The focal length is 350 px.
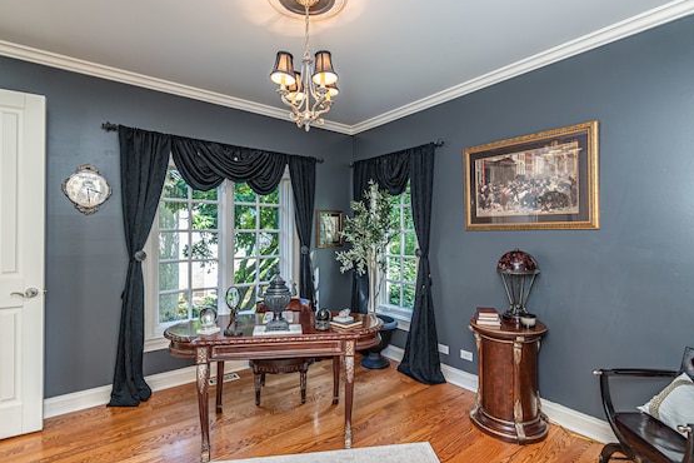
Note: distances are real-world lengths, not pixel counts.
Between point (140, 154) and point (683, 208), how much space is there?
4071mm

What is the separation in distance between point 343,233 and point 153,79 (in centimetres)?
237

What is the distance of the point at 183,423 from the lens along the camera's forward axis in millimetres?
2720

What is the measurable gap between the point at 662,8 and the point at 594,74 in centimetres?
47

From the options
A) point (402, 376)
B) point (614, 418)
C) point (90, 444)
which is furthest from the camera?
point (402, 376)

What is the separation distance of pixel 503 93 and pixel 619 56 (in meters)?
0.83

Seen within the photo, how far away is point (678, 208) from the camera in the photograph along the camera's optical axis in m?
2.16

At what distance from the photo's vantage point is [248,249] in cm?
394

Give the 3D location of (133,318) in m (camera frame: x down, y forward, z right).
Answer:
(0.75, 3.07, -1.86)

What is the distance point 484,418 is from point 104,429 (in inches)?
112

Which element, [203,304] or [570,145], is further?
[203,304]

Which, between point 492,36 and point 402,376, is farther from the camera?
point 402,376

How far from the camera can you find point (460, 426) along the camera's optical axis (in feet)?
8.79

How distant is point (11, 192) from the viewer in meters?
2.58

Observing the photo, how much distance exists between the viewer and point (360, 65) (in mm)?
2916

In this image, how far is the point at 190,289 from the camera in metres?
3.58

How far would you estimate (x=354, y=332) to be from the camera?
7.69ft

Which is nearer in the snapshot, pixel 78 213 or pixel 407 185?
pixel 78 213

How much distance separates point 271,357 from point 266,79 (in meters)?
2.41

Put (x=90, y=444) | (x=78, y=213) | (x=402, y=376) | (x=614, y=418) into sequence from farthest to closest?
(x=402, y=376) → (x=78, y=213) → (x=90, y=444) → (x=614, y=418)

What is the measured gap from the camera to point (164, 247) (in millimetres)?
3431

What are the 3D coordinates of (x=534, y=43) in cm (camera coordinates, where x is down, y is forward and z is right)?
(-139, 258, 139)

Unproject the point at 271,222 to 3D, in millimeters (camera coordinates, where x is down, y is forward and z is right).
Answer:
(-112, 4141, -881)
